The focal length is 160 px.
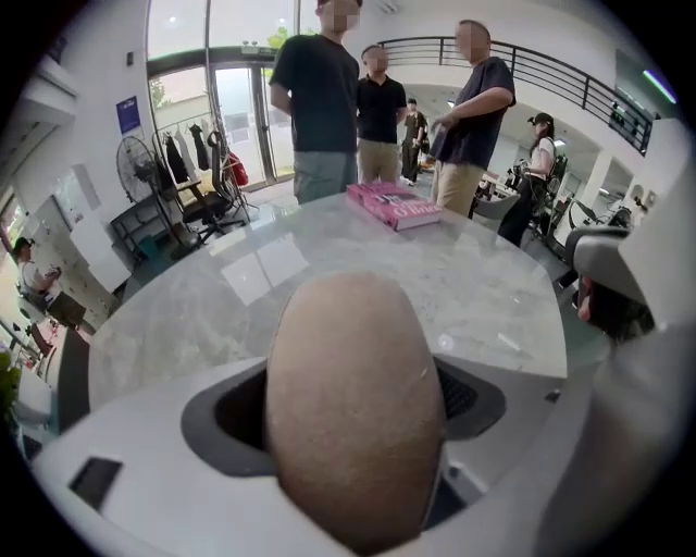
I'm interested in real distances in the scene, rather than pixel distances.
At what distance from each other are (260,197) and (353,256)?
9.803ft

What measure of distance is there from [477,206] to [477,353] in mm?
1365

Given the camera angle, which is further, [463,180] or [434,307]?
[463,180]

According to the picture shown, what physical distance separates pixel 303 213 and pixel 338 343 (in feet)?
1.248

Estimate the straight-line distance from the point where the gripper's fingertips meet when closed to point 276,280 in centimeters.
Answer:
17.6

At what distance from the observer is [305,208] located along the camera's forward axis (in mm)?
402

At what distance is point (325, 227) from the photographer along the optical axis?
33.4 cm

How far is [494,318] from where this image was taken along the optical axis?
0.637 feet

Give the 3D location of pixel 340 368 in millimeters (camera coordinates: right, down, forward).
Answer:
(-3, 35, 59)

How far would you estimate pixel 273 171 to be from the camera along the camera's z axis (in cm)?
281.1

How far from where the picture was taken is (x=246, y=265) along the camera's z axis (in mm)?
252

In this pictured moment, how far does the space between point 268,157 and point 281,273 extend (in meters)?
3.628

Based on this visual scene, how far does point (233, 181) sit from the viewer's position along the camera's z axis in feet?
5.559

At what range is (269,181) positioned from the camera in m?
2.852

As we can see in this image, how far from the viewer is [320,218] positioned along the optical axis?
364mm

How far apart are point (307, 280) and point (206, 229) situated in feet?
7.001

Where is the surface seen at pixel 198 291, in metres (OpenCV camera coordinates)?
(-0.244, 0.019, 0.213)

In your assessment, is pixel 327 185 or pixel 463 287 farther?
pixel 327 185

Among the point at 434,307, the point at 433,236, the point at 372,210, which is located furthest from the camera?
the point at 372,210

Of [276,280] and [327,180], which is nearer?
[276,280]

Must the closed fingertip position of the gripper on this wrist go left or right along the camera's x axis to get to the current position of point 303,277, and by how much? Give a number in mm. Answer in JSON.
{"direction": "left", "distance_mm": 74}

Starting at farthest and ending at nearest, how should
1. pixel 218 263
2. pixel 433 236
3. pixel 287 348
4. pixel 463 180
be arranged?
pixel 463 180 → pixel 433 236 → pixel 218 263 → pixel 287 348

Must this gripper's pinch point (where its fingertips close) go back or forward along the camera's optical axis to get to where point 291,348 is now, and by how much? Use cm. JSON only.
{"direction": "back", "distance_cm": 4.3}

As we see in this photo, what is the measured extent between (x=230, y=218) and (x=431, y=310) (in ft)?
8.049

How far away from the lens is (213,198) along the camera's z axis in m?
1.335

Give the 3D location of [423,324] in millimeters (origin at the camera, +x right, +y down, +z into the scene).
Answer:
(93, 57, 190)

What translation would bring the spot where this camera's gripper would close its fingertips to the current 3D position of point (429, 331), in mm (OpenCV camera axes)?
(90, 10, 74)
